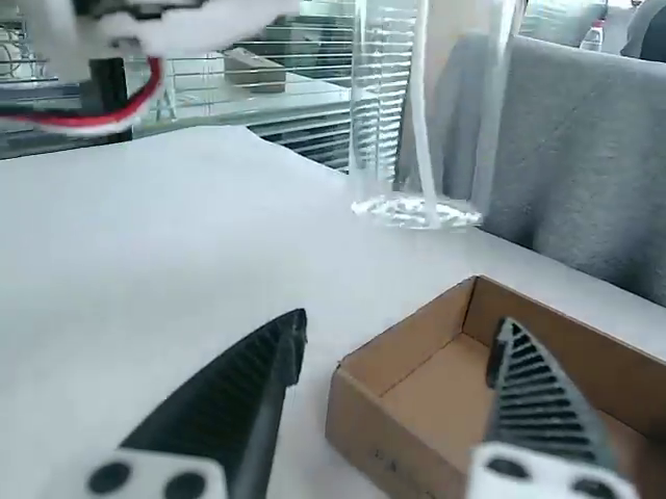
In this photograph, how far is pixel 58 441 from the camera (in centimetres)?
24.9

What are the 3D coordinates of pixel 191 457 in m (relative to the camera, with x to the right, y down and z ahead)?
(-0.025, 0.034, 0.076)

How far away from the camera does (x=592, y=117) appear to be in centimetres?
42.9

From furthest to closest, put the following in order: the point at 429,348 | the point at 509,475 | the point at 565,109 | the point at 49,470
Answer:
the point at 565,109
the point at 429,348
the point at 49,470
the point at 509,475

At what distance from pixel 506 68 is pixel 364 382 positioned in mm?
373

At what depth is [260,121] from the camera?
1031 millimetres

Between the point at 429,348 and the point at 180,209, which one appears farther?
the point at 180,209

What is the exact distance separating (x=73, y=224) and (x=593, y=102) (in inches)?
19.61

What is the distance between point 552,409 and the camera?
92 mm

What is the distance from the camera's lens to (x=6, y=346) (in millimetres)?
305

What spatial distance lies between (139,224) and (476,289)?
1.067 ft

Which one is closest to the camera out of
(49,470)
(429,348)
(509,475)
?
(509,475)

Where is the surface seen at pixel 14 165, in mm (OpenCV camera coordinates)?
(-396, -101, 564)

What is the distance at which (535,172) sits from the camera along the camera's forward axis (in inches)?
19.21

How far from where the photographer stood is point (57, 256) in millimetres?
403

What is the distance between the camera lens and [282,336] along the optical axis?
118mm

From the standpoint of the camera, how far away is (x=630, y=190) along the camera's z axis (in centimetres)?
42.5

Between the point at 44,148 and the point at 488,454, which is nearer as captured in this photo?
the point at 488,454

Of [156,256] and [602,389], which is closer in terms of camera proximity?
[602,389]

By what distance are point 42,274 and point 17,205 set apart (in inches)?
5.81

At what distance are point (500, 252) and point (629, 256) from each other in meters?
0.12

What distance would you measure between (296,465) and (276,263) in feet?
0.68

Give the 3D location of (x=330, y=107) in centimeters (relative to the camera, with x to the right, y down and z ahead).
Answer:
(-3.4, -36.3, 119.8)
